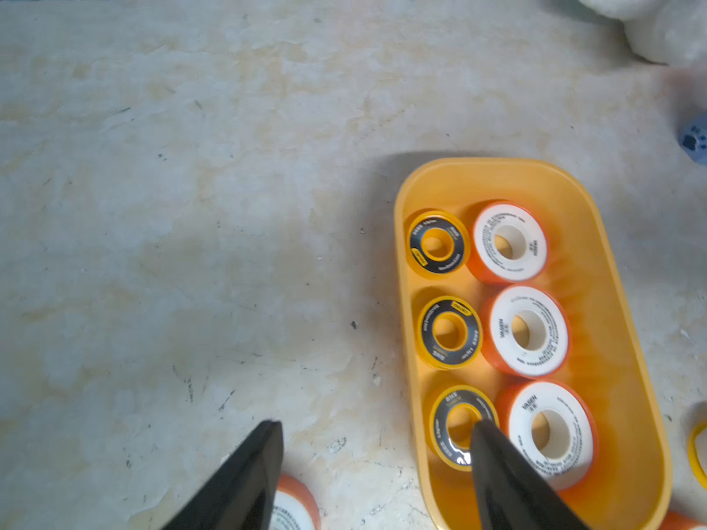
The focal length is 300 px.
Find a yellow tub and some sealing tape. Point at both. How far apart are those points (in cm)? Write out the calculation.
Yellow tub: at (620, 499), depth ~ 18.6 cm
Sealing tape: at (505, 219), depth ~ 25.9 cm
Difference in the image plane ~ 18.1 cm
Depth difference = 25.9 - 18.6 = 7.3 cm
Total distance = sqrt(difference in the image plane**2 + depth difference**2) = sqrt(18.1**2 + 7.3**2) = 19.5 cm
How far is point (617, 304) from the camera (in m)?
0.21
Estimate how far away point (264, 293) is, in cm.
24.6
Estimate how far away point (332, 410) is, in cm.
22.8
